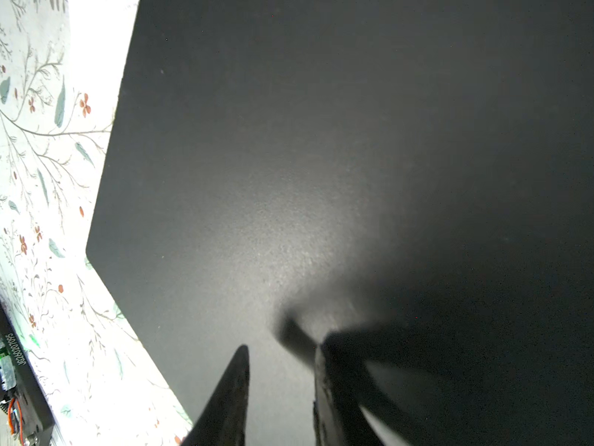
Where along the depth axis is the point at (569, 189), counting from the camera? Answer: 6.0cm.
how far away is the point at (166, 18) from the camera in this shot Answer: 10.9cm.
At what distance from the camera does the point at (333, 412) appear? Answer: 7.2cm.
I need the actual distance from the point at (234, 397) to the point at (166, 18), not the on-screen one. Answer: 14.5cm.
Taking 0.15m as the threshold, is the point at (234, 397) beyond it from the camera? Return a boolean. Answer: False
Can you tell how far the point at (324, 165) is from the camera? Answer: 8.5cm.
